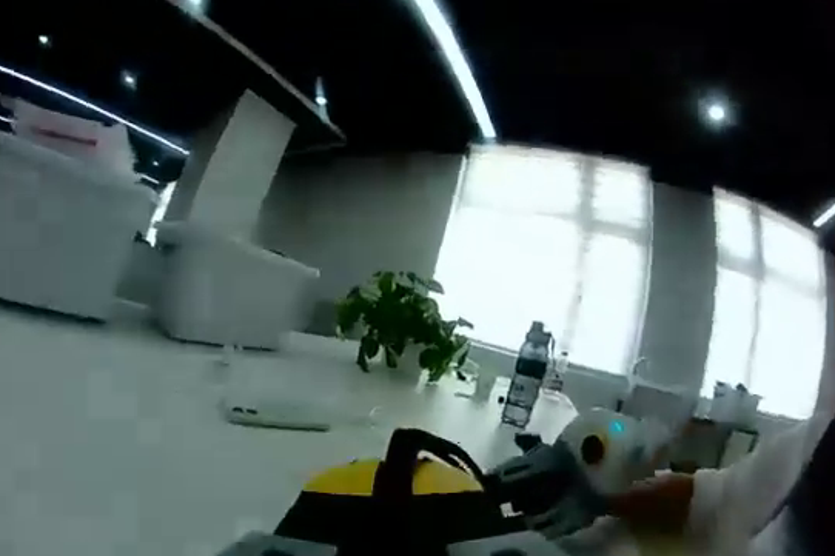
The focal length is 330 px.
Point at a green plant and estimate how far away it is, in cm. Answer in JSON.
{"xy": [395, 310], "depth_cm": 96.3}
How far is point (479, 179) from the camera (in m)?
2.835
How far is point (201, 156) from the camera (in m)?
2.454
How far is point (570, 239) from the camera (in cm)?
235.6
